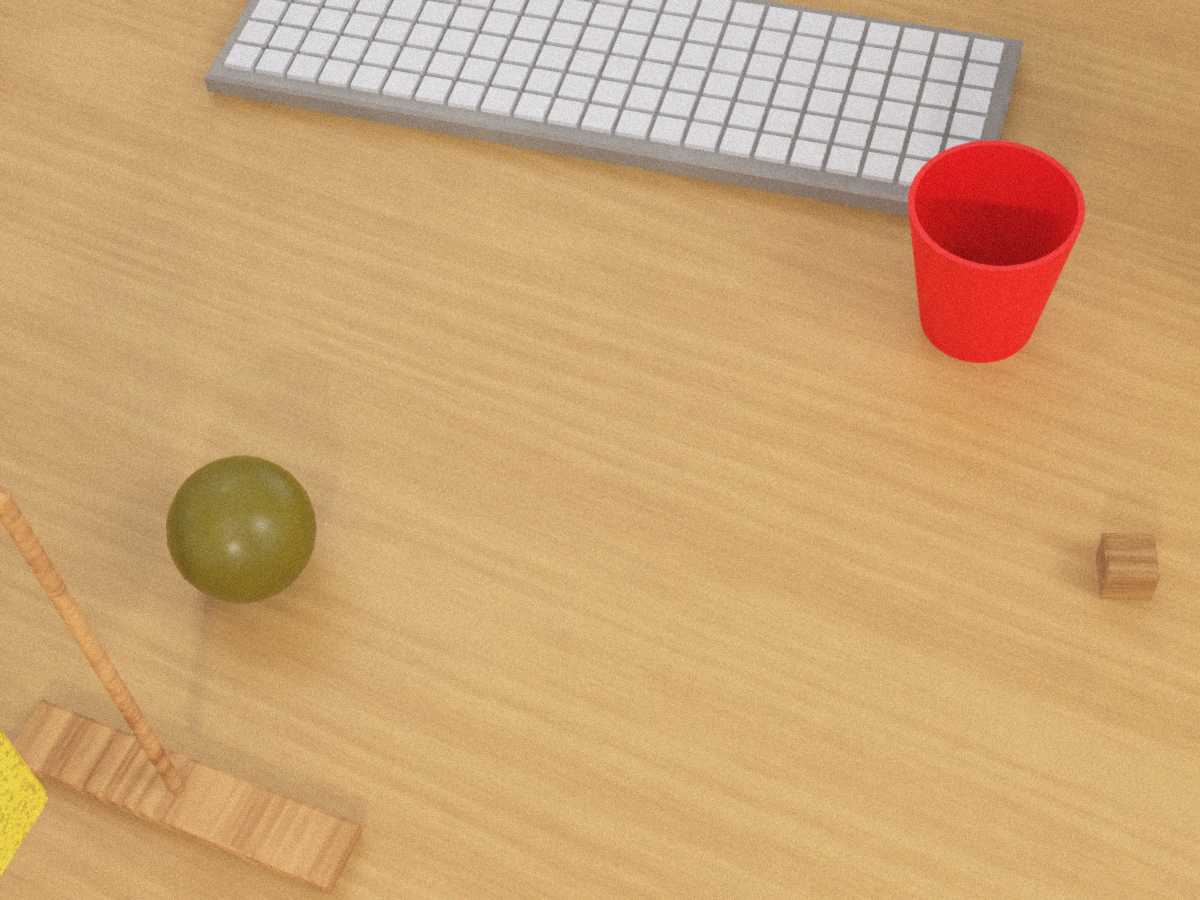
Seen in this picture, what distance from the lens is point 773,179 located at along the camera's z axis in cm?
96.0

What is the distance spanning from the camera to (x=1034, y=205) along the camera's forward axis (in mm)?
880

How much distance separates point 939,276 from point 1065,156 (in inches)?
6.68

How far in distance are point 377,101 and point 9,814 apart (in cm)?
48.2

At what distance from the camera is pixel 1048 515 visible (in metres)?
0.848

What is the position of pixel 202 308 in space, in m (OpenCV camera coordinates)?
(-0.205, -0.073, 0.951)

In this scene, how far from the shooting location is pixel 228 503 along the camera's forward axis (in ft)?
2.628

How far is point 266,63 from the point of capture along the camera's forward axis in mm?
1026

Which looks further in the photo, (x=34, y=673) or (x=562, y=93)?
(x=562, y=93)

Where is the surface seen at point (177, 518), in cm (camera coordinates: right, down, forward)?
(-18.5, 3.0, 80.9)

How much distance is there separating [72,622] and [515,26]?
500 mm

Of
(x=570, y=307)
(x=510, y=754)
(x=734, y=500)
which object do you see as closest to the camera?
(x=510, y=754)

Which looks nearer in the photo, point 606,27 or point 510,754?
point 510,754

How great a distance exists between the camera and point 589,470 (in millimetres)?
878

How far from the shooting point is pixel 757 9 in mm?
1025

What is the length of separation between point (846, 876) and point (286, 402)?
1.181 feet

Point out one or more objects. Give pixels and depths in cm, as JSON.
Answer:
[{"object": "cup", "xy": [993, 227], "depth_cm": 90.2}, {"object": "ball", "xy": [241, 529], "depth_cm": 79.9}]

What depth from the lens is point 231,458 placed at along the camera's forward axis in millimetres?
823
